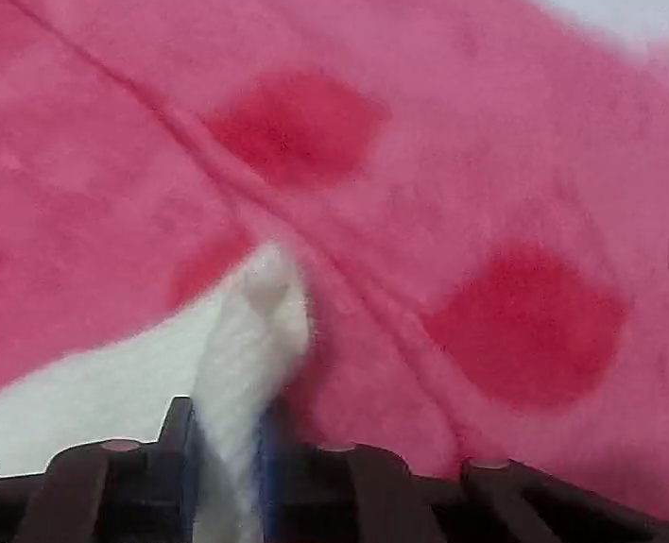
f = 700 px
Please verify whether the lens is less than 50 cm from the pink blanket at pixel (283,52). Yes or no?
yes
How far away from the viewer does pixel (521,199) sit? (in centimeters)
19.0
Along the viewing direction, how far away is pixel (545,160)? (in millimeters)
195
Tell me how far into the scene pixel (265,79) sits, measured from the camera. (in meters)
0.216
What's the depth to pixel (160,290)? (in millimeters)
187
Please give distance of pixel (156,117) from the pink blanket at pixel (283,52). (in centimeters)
4.6
